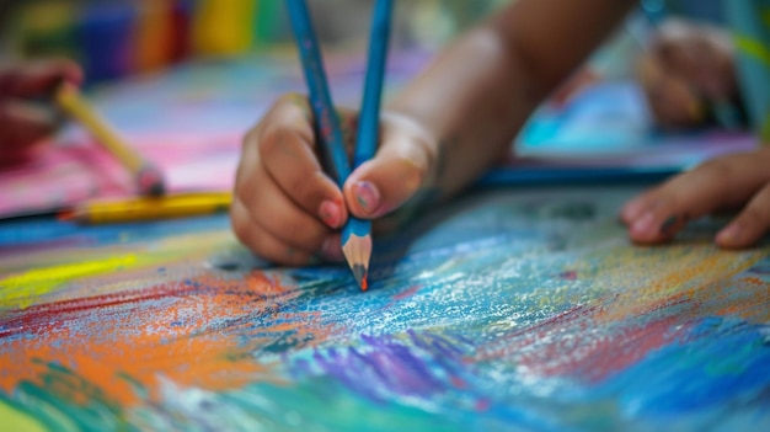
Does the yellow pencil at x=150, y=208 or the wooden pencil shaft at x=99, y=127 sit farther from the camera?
the wooden pencil shaft
